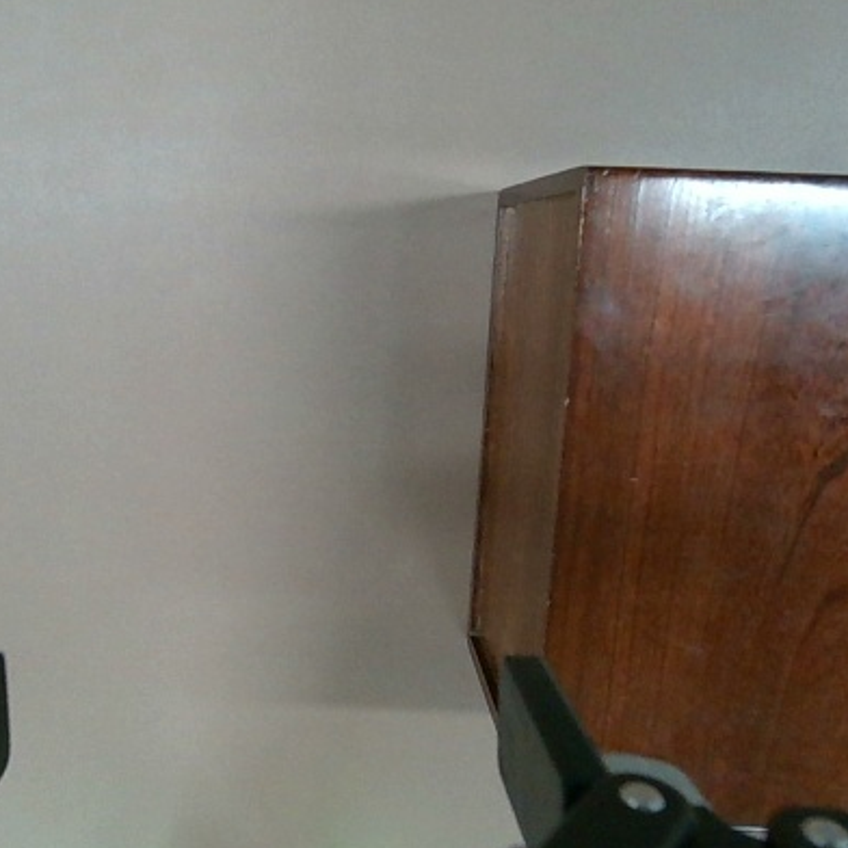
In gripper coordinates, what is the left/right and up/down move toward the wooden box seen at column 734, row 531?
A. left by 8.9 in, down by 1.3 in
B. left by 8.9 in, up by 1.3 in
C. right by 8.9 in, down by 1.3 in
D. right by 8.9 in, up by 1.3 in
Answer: C
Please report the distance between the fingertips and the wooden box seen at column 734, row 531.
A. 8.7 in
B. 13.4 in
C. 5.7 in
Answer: B
